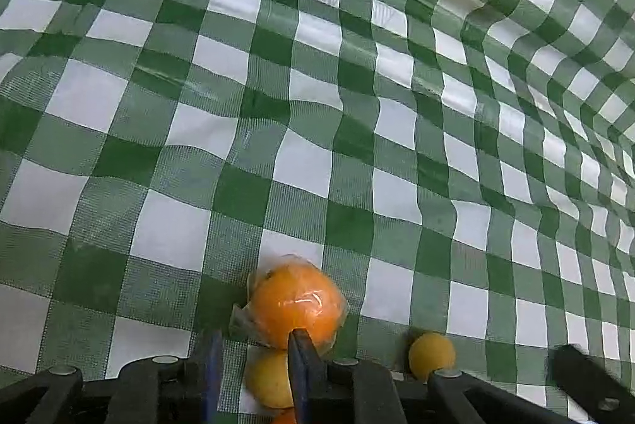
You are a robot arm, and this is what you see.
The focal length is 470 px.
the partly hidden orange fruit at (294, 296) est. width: 0.038 meters
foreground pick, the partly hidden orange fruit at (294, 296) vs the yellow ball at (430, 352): the partly hidden orange fruit
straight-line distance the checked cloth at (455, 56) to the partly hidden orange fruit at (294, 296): 0.286 meters
